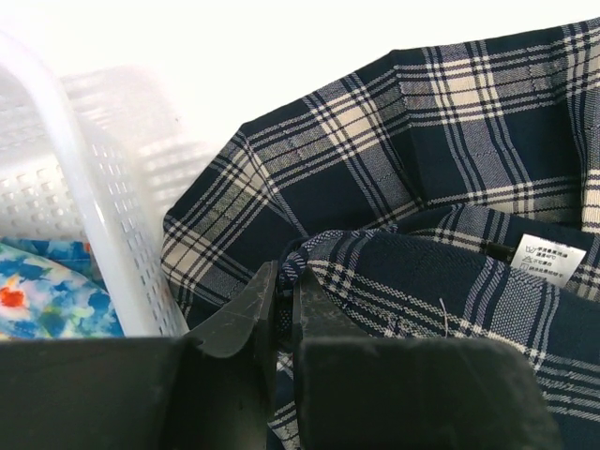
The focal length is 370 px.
[request] Tell me the distance from the viewpoint to the spot at 200,33. (in meters) Just the number.
[reply] 0.232
[request] What's the distance from my viewpoint to the spot at 308,258? (in meters) Just the number.
[reply] 0.132
[request] Say whether the spot at 491,231 sits closer to the lens than the spot at 167,415 does.
[reply] No
[request] I want to know how far the spot at 205,150 is from the camera. (in meters) Just the number.
[reply] 0.248
[request] How much distance separates the camera from the spot at 66,46? (in meters) Just the number.
[reply] 0.240
[request] If you stretched a string from the spot at 66,46 straight to the spot at 205,150, how long would it be? (in meters) Just the number.
[reply] 0.114
[request] Would the spot at 148,108 be more than 0.15 metres from the camera in this shot?
[reply] Yes
